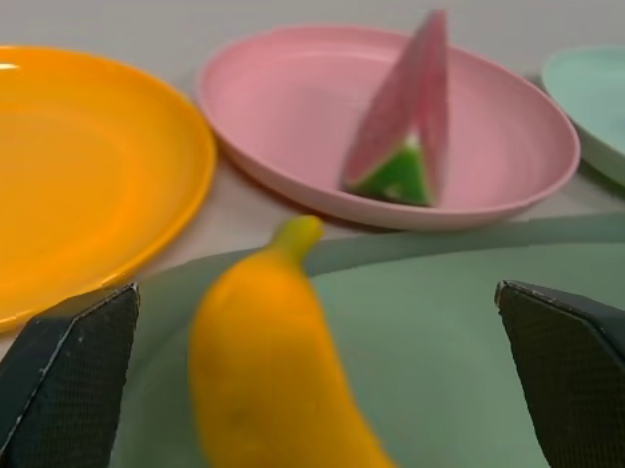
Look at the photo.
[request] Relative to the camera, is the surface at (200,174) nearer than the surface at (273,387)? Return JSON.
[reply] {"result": false}
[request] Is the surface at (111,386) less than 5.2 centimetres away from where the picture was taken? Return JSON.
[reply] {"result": false}
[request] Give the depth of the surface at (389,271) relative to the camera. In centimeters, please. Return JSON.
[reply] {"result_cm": 20.9}
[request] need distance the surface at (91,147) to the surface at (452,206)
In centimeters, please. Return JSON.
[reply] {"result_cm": 17.3}
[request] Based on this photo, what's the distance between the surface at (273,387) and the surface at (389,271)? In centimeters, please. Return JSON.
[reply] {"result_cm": 10.4}
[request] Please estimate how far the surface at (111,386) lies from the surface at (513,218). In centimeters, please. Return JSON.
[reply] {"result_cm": 21.3}
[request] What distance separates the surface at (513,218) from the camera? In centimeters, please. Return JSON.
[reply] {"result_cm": 25.1}
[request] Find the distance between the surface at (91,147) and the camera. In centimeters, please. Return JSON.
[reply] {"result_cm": 24.7}
